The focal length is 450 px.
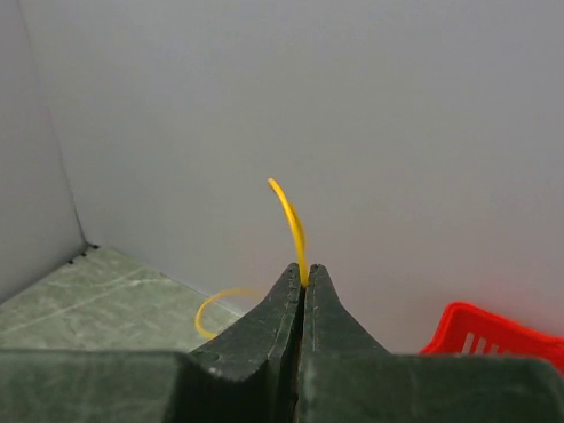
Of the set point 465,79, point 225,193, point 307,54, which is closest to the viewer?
point 465,79

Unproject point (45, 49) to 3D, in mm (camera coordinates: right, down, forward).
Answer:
(-369, -253, 737)

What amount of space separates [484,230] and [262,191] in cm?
30.5

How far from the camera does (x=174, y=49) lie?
60.6 cm

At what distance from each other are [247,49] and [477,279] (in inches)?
15.48

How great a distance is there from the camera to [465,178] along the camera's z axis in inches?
18.75

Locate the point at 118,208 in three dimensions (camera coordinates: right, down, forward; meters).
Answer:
(-0.303, -0.005, 0.865)

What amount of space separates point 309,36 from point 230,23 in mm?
105

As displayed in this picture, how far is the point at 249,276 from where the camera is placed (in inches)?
30.14

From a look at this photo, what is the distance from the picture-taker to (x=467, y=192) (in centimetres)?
48.2

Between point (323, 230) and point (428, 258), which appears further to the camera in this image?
point (323, 230)

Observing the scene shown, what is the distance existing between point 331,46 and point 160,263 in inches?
22.38

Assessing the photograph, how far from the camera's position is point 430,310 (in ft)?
1.937

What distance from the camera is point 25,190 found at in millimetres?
825

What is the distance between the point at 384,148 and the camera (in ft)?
1.677

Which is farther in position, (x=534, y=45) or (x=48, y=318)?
(x=48, y=318)

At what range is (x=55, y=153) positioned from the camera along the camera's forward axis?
84.9cm
